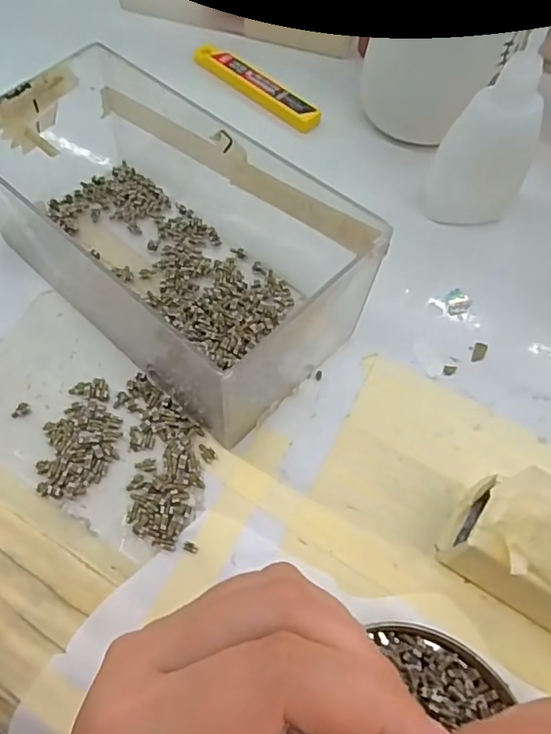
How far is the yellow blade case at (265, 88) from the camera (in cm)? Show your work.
Edge pixels: (197, 47), (317, 126)
True size ≈ 9.0 cm
Apparent size = √((317 − 197)² + (126 − 47)²) = 144 px
Focal length ≈ 570 px
Depth = focal length × true size / apparent size = 570 × 9.0 / 144 = 35.6 cm
